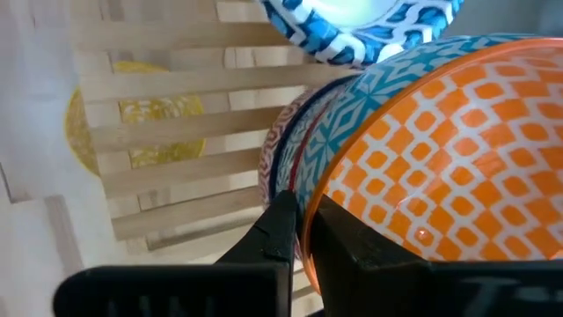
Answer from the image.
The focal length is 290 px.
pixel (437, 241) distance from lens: 0.150 m
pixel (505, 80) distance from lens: 0.115 m
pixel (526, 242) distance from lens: 0.138 m
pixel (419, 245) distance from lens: 0.151 m
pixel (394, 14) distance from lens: 0.205 m
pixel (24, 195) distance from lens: 0.280 m
